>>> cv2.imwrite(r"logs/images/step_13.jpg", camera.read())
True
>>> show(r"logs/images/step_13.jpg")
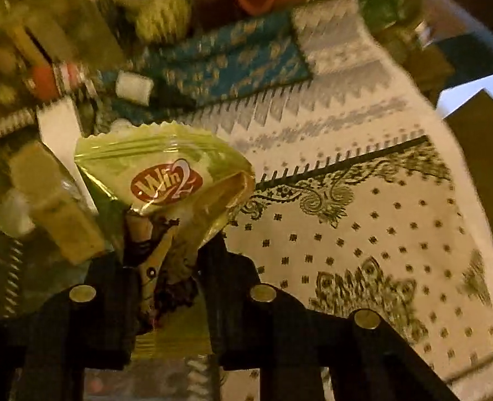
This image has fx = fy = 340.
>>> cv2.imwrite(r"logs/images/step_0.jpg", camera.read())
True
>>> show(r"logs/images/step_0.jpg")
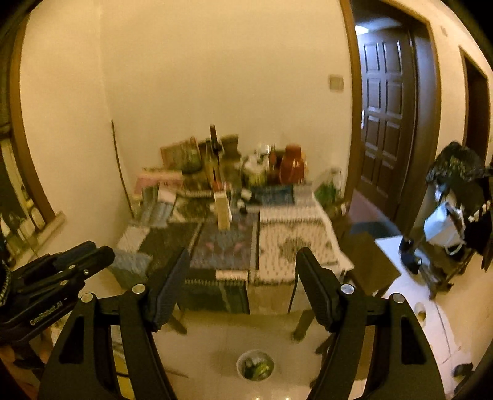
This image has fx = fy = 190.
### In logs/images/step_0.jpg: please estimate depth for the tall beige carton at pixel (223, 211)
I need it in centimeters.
Approx. 63.4 cm.

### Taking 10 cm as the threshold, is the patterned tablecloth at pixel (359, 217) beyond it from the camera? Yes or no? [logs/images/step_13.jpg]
Yes.

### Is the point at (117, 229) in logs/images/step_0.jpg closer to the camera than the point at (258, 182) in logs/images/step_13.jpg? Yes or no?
No.

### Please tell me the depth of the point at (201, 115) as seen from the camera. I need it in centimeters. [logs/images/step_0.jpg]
Approx. 97.1 cm.

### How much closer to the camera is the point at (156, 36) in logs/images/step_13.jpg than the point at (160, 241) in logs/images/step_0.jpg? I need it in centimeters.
24.0 cm.

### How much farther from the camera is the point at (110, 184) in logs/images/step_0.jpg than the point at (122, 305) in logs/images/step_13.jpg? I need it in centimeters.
98.1 cm.

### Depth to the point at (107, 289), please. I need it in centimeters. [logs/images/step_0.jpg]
Approx. 92.3 cm.

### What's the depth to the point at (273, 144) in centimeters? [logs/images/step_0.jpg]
Approx. 103.2 cm.

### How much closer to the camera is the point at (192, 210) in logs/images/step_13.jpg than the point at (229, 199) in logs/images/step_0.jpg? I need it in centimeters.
70.7 cm.

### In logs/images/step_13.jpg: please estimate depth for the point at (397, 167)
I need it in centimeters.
Approx. 28.4 cm.

